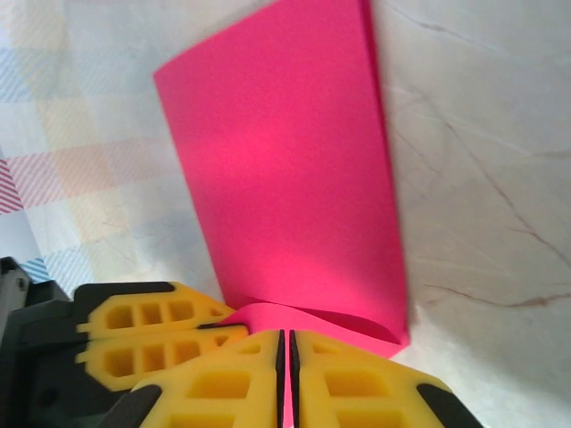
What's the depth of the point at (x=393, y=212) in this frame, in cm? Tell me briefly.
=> Seen from the camera, the point at (x=393, y=212) lies at a depth of 9.0 cm.
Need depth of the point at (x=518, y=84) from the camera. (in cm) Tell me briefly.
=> Relative to the camera, the point at (x=518, y=84) sits at a depth of 6.4 cm.
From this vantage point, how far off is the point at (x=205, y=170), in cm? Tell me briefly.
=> The camera sees the point at (x=205, y=170) at a depth of 14.5 cm.
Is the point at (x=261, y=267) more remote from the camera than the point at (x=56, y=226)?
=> No
